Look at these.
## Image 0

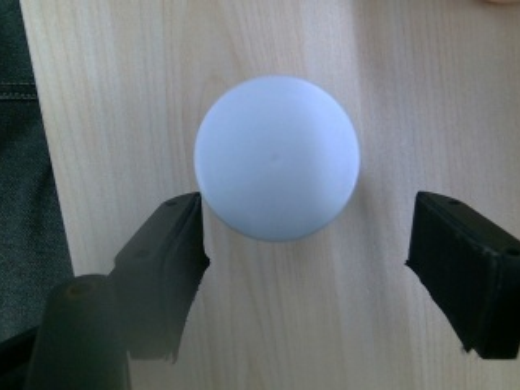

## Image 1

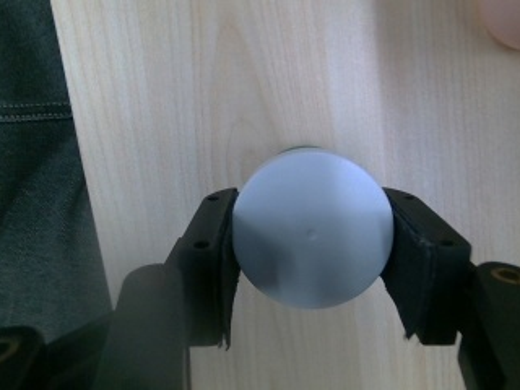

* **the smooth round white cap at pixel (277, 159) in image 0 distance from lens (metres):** 0.084
